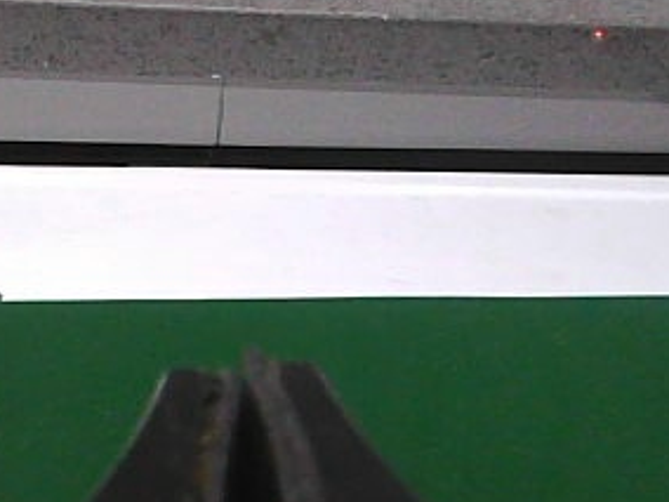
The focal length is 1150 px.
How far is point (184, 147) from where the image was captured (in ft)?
2.017

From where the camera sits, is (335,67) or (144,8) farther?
(335,67)

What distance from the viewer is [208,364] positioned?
0.400 m

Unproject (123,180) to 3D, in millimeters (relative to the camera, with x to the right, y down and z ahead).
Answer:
(-110, -37, 593)

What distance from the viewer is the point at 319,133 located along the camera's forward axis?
0.619 metres

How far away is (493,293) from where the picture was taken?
56.4cm

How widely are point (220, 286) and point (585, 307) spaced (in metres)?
0.170

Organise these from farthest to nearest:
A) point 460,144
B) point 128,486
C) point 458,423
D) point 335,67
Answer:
point 460,144
point 335,67
point 458,423
point 128,486

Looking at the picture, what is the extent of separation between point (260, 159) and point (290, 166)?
1.7 cm

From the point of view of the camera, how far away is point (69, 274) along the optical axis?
531mm

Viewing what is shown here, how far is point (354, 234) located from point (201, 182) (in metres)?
0.086

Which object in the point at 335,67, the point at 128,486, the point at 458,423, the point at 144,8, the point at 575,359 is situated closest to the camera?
the point at 128,486

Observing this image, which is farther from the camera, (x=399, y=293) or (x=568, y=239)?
(x=568, y=239)

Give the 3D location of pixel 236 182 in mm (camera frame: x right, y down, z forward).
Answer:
(-51, -36, 605)

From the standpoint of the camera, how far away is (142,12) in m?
0.544

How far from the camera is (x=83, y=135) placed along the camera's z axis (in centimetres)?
59.6

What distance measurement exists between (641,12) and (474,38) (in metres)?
0.090

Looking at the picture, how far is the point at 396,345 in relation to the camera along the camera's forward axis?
0.423m

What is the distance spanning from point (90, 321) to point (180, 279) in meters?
0.131

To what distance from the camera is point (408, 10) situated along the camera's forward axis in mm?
575

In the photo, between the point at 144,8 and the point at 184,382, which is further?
the point at 144,8

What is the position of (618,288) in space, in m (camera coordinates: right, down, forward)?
(0.137, 0.018, 0.581)

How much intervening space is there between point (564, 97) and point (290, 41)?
155 mm
